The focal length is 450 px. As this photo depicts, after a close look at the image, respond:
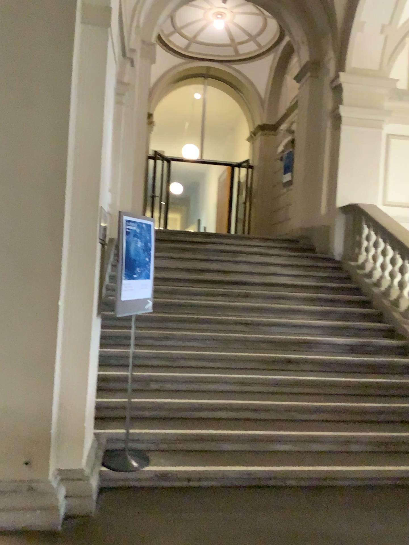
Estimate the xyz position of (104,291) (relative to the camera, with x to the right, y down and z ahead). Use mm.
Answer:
(-712, 180, 3244)

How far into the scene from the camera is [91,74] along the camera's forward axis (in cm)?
291

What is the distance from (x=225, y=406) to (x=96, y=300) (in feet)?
5.35

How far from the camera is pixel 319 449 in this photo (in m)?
3.67

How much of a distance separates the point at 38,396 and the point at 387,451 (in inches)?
109

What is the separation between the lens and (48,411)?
2729 mm

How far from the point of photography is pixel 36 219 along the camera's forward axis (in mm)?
2711

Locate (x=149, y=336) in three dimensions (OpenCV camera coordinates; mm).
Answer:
(-570, 730, 4727)

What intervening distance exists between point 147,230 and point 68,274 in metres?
0.78

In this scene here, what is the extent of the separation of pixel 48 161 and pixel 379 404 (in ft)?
11.5

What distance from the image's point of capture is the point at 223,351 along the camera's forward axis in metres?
4.68

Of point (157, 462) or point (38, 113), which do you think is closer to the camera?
point (38, 113)

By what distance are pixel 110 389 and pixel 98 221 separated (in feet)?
5.45

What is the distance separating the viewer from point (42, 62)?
272 centimetres

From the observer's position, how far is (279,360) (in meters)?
4.68

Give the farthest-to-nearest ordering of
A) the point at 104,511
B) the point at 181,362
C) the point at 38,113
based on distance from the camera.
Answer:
the point at 181,362
the point at 104,511
the point at 38,113

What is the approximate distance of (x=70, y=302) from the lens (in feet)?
9.46

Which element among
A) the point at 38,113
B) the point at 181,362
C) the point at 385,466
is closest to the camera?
the point at 38,113

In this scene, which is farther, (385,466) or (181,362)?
(181,362)

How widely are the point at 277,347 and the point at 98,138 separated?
297 cm

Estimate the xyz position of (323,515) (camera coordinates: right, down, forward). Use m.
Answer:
(0.79, 1.63, 2.96)

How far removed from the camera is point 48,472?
274 cm

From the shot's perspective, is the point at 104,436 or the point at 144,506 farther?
the point at 104,436
